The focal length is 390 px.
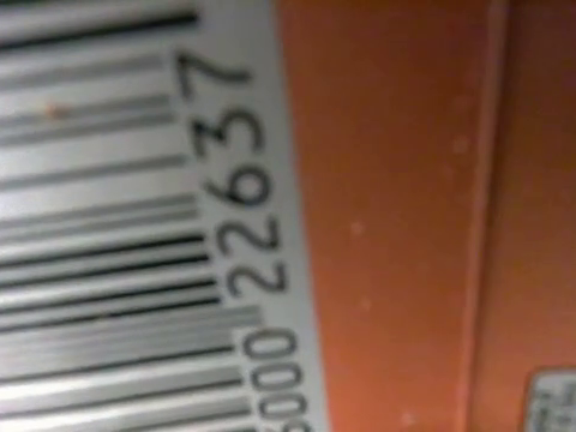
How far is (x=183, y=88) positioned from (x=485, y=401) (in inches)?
2.62

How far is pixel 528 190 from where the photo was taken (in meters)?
0.05

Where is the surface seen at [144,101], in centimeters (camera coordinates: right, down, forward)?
(-1.6, -1.3, 4.4)

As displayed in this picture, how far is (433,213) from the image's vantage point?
0.171 ft

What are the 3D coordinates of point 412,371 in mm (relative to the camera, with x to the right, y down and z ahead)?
(20, 24, 61)

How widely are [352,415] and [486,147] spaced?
0.05 m

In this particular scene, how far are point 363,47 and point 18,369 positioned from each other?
5.9 cm

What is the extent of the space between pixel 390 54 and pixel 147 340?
0.05 metres

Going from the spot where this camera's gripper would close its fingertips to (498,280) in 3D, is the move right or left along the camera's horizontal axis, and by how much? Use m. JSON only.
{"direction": "right", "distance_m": 0.019}

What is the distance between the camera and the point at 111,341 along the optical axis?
5.2 cm

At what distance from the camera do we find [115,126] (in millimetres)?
45

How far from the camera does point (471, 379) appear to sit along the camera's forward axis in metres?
0.06

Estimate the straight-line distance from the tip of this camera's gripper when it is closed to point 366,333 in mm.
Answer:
50

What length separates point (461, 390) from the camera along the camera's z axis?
6.3 centimetres

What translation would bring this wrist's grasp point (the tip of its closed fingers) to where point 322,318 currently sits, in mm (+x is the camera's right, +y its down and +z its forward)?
(-6, -4, -51)

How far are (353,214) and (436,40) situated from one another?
0.02 m

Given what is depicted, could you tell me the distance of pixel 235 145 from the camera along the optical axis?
4.8 cm

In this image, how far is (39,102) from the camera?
4.4cm

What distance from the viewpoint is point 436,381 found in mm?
62

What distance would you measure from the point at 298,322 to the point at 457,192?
0.094 feet

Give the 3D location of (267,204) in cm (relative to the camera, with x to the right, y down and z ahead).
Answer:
(-0.3, -0.1, 5.1)
